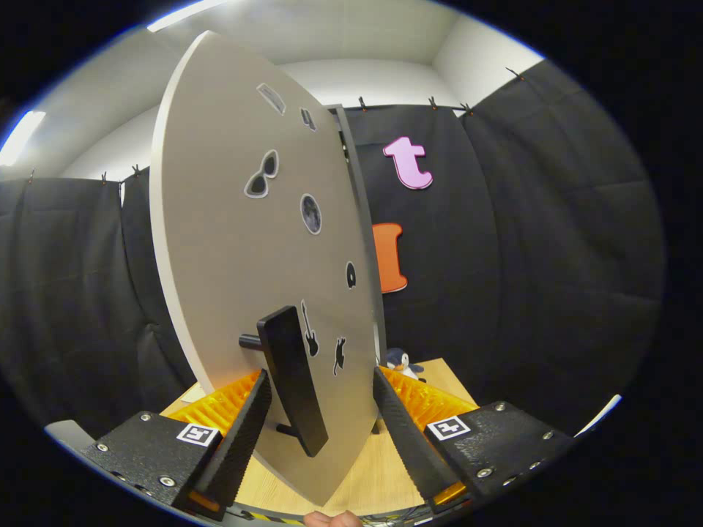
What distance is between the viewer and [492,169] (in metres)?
0.802

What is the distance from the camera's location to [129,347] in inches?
26.70

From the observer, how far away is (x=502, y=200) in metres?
0.816

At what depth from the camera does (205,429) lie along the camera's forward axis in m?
0.057

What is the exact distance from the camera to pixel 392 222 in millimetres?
866

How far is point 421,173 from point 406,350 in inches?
31.63

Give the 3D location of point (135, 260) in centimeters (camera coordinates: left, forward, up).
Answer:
(105.0, 82.2, 3.0)

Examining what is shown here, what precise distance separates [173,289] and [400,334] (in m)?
0.909

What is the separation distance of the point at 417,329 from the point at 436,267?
0.287 meters

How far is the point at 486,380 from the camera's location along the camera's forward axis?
0.901 m

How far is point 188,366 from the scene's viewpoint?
86.4cm

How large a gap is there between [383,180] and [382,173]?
31mm

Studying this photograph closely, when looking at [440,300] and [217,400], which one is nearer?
[217,400]

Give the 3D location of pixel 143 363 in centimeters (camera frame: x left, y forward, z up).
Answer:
(95.6, 70.5, -54.0)

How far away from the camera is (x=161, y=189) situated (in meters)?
0.089

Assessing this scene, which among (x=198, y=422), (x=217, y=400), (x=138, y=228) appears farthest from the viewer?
(x=138, y=228)

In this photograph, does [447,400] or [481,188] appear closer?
[447,400]

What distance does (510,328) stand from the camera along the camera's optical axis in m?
0.863

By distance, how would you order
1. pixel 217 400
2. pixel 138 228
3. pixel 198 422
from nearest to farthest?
1. pixel 198 422
2. pixel 217 400
3. pixel 138 228

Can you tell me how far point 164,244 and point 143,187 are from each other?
131.1cm

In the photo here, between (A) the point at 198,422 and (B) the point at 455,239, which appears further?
(B) the point at 455,239

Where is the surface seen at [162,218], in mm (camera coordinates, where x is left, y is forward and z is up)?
(93, 91, 28)

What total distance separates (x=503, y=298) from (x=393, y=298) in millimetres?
494
